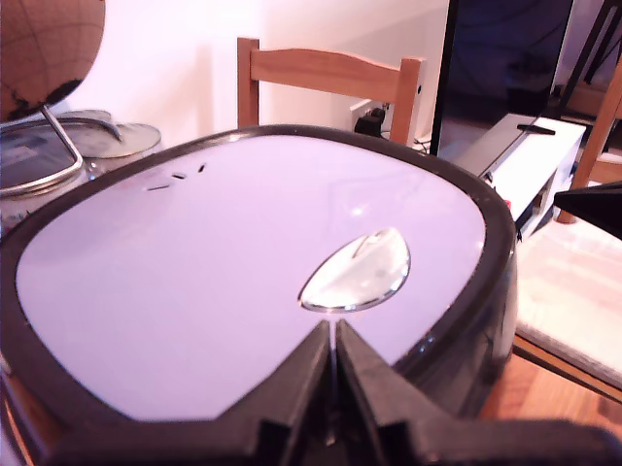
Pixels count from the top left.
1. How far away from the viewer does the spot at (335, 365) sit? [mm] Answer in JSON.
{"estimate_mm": 119}
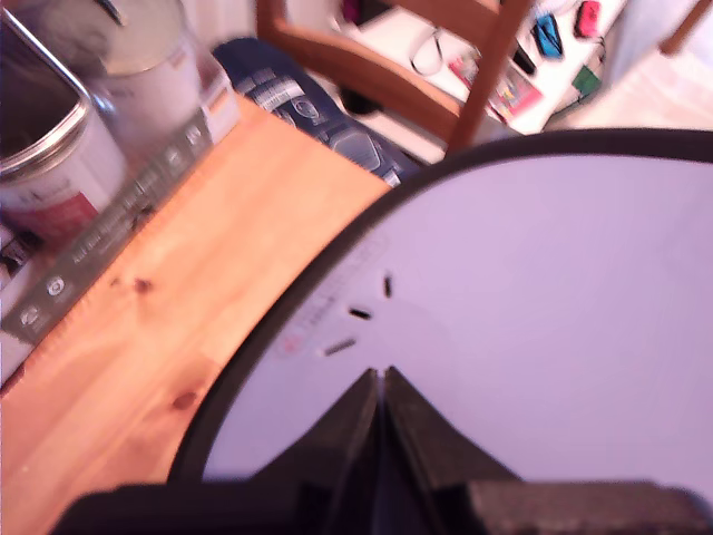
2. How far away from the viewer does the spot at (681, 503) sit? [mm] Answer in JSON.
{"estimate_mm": 53}
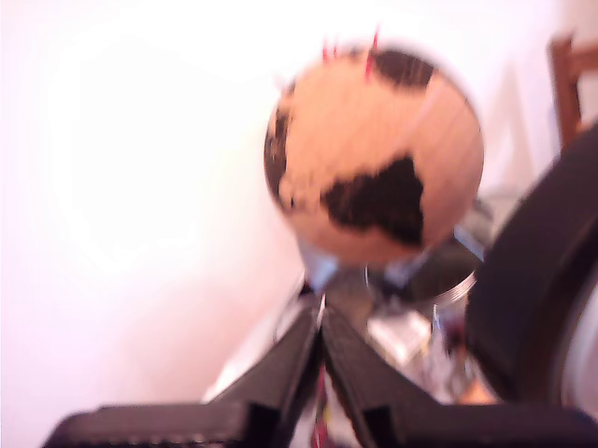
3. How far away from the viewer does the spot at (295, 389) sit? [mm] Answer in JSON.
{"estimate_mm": 88}
